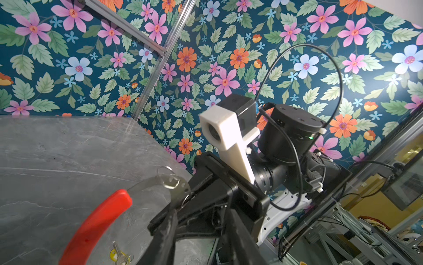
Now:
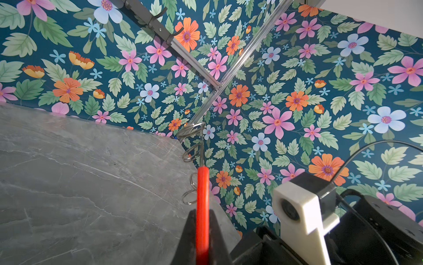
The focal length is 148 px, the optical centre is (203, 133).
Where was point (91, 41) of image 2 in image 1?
out of view
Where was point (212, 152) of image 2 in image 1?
[170, 123]
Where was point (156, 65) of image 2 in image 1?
[75, 33]
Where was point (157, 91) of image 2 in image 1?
[88, 66]
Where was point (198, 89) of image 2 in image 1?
[140, 57]
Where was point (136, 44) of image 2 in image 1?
[34, 5]
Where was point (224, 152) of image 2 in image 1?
[181, 120]
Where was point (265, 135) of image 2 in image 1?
[216, 96]
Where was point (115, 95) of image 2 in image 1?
[30, 78]
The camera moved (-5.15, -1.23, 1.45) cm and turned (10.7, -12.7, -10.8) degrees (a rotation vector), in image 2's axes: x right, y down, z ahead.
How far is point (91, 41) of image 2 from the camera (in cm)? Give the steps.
Same point in image 1: out of view, so can't triangulate
Estimated depth ≈ 43.4 cm
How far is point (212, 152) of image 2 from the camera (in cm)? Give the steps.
Same point in image 1: (170, 123)
Lens distortion: small
With the camera's turn undone = (170, 123) rotated by (-10.7, 12.7, 10.8) degrees = (203, 148)
Parallax in x = 203 - 212 = -9 px, too small to triangulate
Estimated depth ≈ 86.5 cm
